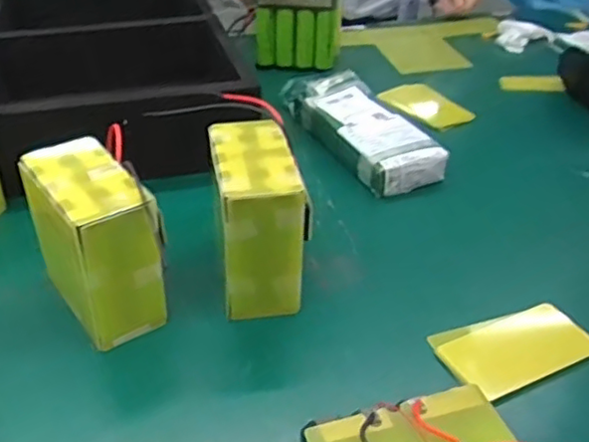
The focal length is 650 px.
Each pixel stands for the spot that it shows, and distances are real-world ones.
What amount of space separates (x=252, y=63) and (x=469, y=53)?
428 mm

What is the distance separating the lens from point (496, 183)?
1015 millimetres

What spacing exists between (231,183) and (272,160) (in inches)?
1.93

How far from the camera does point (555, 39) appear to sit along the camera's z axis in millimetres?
1248

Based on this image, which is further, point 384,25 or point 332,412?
point 384,25

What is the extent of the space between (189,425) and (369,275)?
10.41 inches

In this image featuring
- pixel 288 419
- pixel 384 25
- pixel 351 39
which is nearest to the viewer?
pixel 288 419

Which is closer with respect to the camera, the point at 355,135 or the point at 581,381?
the point at 581,381

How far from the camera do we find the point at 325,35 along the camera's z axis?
3.560 ft

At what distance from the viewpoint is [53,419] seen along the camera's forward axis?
1.863 ft

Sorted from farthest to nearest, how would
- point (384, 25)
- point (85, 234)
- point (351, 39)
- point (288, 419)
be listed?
point (384, 25)
point (351, 39)
point (288, 419)
point (85, 234)

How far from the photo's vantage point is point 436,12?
1.42m

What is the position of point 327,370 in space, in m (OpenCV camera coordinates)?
(0.032, 0.145, 0.632)

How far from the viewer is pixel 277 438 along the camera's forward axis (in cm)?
54.6

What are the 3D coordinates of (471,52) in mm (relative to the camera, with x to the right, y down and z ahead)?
(338, -323, 1266)

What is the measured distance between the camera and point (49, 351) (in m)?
0.61

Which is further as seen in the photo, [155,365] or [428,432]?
[155,365]

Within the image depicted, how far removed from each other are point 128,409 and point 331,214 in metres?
0.33

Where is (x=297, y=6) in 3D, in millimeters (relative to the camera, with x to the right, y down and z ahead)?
(5, -349, 1059)

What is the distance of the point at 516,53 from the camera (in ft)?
4.01

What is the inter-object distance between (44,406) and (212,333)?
6.55 inches

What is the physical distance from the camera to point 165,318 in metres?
0.62

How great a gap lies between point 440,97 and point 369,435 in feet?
2.50
